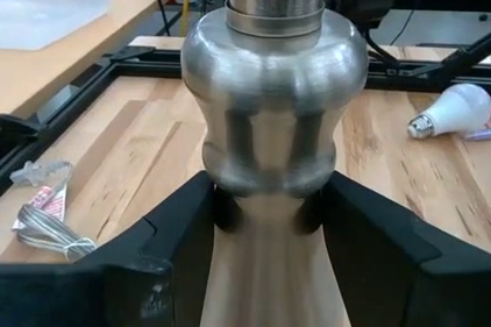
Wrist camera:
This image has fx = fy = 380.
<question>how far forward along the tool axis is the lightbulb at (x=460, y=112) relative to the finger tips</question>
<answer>334 millimetres</answer>
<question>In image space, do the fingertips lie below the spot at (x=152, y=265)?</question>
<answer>no</answer>
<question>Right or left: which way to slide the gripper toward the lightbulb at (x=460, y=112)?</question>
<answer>right</answer>
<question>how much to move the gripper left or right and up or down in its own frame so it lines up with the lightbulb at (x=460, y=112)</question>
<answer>right by 255 millimetres, down by 87 millimetres</answer>
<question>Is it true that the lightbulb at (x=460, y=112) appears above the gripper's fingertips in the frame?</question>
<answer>yes</answer>
